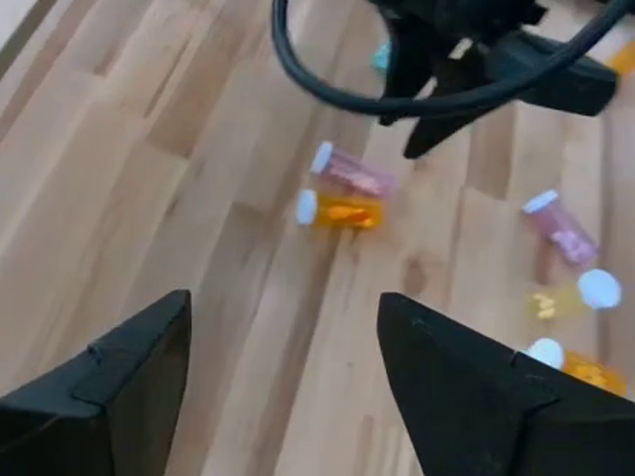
Prompt: which way to nudge the arm for the pink bottle located at column 336, row 165, left or right
Response: right

Prompt: How far is the yellow bottle located at column 323, row 210 from the end of the gripper fingers? A rough figure will do.
Response: 25 centimetres

Prompt: how far do I still have to push forward to be even with the white cap located at column 599, row 286
A rough figure will do.
Response: 19 centimetres

Prompt: How far is it, along the gripper's heading, from the fingertips to the pink bottle located at column 336, row 165? A rough figure will do.
Response: 28 centimetres

Prompt: Do I correct left or right to get aligned with the white cap located at column 599, row 286?
Response: right

